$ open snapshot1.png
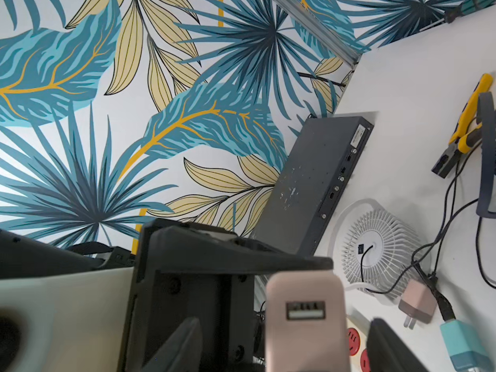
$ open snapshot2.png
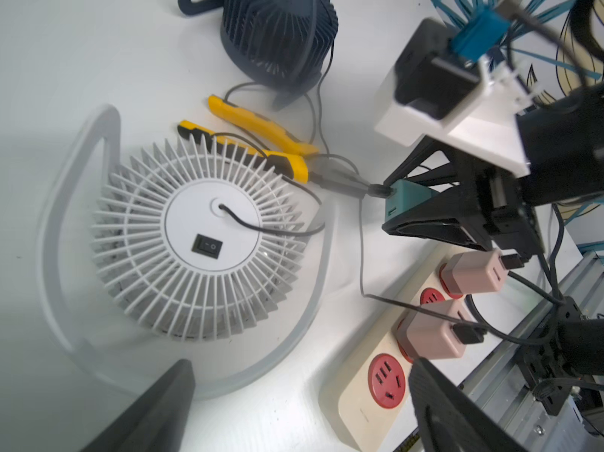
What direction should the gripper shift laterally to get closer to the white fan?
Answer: Left
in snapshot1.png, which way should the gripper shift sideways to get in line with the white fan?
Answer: Right
